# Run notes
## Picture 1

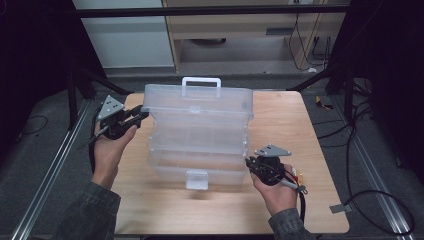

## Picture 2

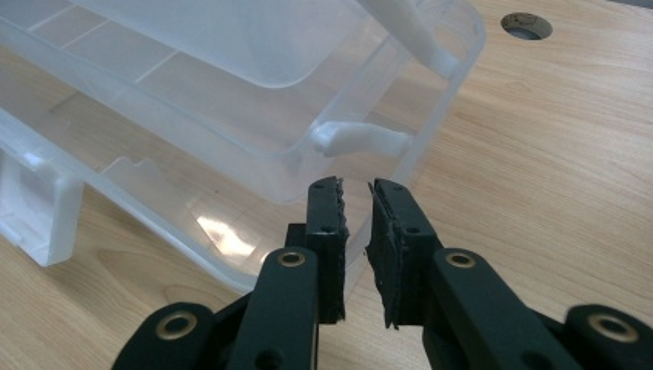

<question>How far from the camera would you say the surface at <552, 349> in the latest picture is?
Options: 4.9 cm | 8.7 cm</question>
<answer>4.9 cm</answer>
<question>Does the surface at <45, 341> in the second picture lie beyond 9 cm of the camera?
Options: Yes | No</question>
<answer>Yes</answer>
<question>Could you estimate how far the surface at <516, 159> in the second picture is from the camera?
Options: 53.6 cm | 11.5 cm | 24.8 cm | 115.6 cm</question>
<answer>24.8 cm</answer>
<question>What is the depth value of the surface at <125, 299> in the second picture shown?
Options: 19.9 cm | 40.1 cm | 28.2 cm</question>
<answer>19.9 cm</answer>
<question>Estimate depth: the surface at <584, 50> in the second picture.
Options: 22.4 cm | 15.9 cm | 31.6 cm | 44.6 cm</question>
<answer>31.6 cm</answer>
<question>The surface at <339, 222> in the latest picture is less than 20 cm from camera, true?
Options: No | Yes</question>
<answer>Yes</answer>
